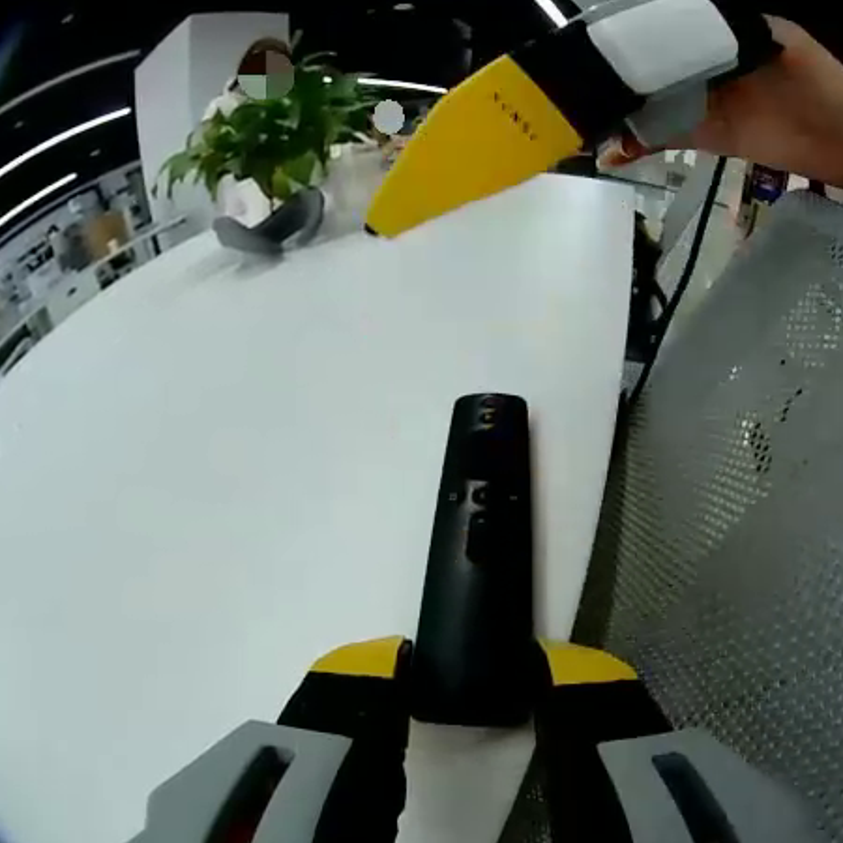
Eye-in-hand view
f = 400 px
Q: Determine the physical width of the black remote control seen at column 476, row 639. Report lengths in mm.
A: 34 mm
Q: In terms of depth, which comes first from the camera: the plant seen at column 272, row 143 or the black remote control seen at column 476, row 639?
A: the black remote control
